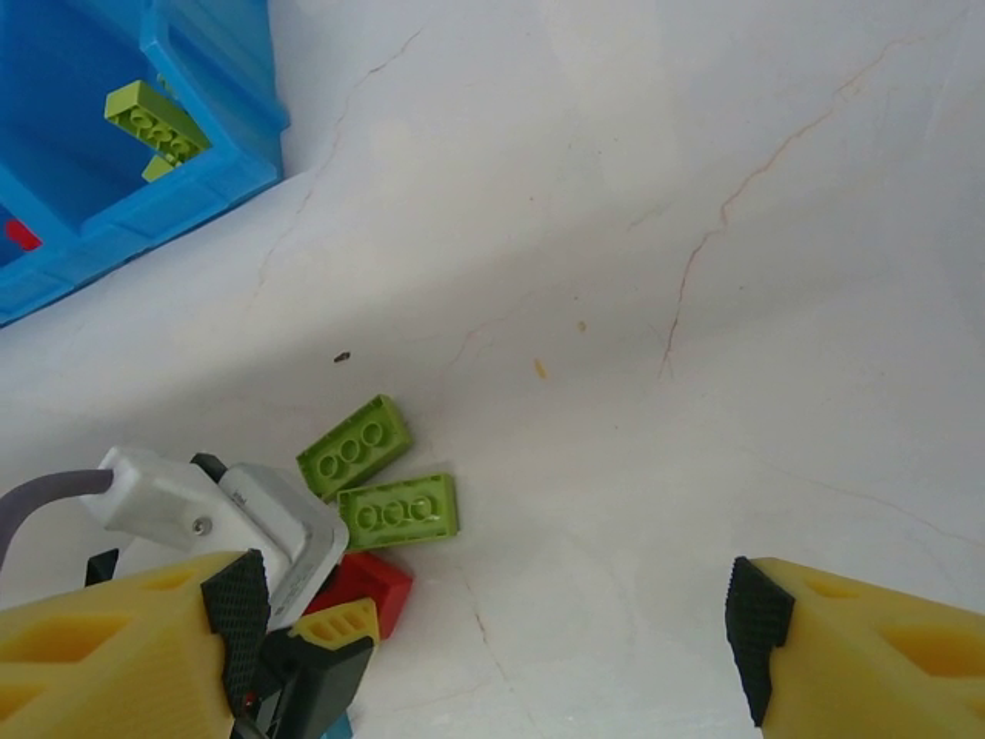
To pass between the long lime green brick located at [371, 438] and the lime green lego located at [139, 108] without going around either, which side of the lime green lego located at [139, 108] should the fingers skim past, left or right?
Answer:
Right.
Cropping slivers off the image's upper edge, which object is lost sooner, the long lime green brick located at [371, 438] or the lime green lego located at [139, 108]?
Answer:
The lime green lego.
Taking horizontal pixel position as a number rising toward the right, does the long lime green brick located at [371, 438] score higher than the lime green lego located at [139, 108]?
Answer:
Yes.
